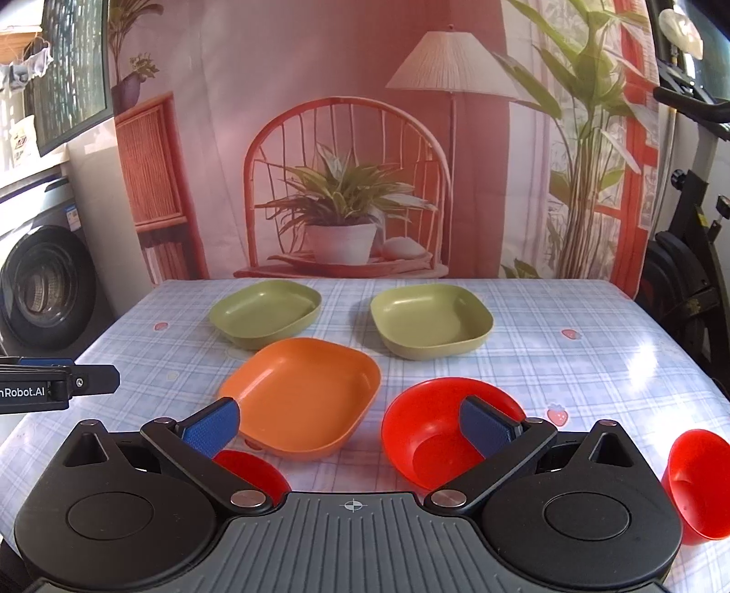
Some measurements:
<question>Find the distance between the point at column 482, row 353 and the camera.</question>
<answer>38.9 centimeters</answer>
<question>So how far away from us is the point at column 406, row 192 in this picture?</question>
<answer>61.2 centimeters</answer>
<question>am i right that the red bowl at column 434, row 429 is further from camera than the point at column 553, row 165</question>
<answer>No</answer>
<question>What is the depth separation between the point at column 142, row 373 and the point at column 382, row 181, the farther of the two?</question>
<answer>20.3 centimeters</answer>
